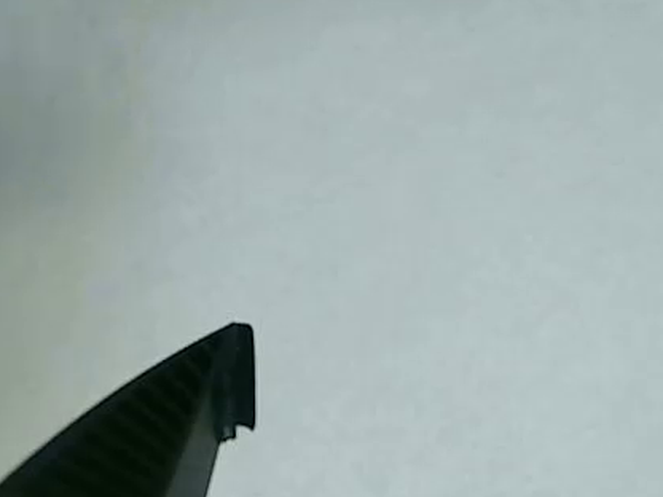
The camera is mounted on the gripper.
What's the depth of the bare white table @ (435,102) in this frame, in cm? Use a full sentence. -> The camera is separated from the bare white table @ (435,102) by 23.7 centimetres.
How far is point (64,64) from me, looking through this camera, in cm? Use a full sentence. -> The camera is separated from point (64,64) by 21.0 centimetres.
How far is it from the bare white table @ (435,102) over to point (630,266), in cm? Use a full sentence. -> A straight line from the bare white table @ (435,102) to point (630,266) would be 9.1 centimetres long.
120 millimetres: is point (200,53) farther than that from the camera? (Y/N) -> Y
